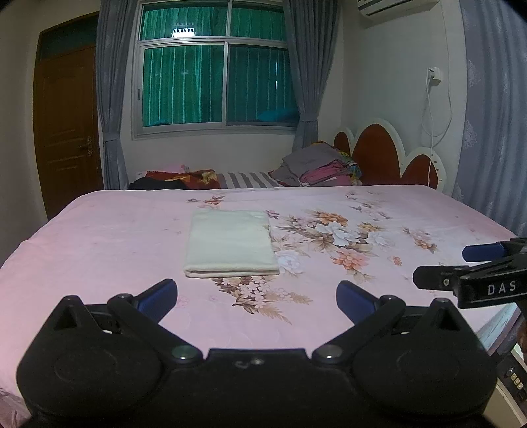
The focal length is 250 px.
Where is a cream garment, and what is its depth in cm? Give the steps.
Position in the image: (231, 245)
Edge pixels: (187, 244), (271, 242)
Apparent size = sqrt((271 - 187)**2 + (244 - 242)**2) = 84 px
Real size ~ 17.7 cm
Distance = focal length * real size / apparent size = 250 * 17.7 / 84 = 52.7 cm
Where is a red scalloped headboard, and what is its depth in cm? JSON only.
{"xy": [379, 151], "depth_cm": 168.2}
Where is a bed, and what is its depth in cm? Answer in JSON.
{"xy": [99, 237], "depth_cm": 53.3}
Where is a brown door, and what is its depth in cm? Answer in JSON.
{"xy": [69, 132], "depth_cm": 167.7}
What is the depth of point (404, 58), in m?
1.259
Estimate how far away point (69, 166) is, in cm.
180.3
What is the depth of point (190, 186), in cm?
157.7
